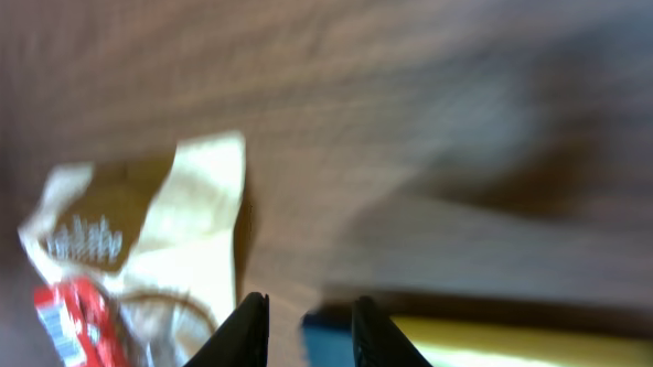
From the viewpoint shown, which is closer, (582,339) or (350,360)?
(582,339)

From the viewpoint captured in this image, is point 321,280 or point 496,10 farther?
point 321,280

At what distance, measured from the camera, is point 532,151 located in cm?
10.3

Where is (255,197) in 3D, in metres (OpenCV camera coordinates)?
(-0.032, 0.006, 0.158)

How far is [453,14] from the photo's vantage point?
105 millimetres

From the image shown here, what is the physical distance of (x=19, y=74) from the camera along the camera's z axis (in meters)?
0.24

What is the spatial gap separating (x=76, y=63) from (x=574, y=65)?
242 millimetres

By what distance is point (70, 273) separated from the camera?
16.9 cm

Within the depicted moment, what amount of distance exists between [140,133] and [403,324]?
161mm

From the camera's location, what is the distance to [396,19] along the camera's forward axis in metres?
0.11

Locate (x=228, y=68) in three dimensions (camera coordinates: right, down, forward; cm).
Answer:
(-4.2, -4.9, 15.0)

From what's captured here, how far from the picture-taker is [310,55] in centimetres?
13.0

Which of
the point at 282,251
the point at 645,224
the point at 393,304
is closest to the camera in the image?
the point at 645,224

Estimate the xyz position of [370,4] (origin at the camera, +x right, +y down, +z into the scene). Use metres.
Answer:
(0.014, -0.058, 0.116)

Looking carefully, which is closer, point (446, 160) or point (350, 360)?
point (446, 160)

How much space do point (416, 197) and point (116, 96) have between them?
171 mm

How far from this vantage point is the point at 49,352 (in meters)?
0.33

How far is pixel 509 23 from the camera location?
0.326ft

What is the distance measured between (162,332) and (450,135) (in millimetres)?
152

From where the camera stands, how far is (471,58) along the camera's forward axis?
0.346ft

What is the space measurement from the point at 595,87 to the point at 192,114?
0.15 m

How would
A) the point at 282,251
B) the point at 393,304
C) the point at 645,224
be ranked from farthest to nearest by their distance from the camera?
the point at 282,251 → the point at 393,304 → the point at 645,224

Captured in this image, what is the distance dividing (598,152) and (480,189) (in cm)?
3.1
